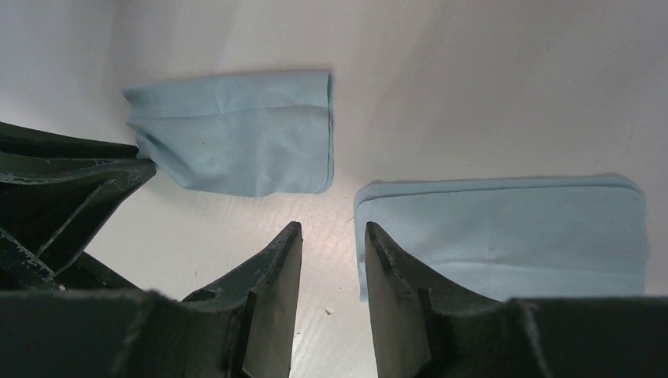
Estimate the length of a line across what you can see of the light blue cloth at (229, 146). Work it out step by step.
Physical size ≈ 7.0 cm
Opposite edges: (226, 76), (231, 194)
Size in the image = sqrt((231 - 226)^2 + (194 - 76)^2) = 118 px
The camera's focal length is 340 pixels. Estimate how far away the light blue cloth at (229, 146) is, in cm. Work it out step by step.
Distance from the camera = focal length * physical size / size in the image = 340 * 7.0 / 118 = 20.2 cm
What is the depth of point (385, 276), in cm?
8.7
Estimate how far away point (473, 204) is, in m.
0.171
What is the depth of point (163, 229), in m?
0.230
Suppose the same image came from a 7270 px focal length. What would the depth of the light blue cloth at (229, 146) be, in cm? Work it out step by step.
Distance from the camera = focal length * physical size / size in the image = 7270 * 7.0 / 118 = 431.3 cm
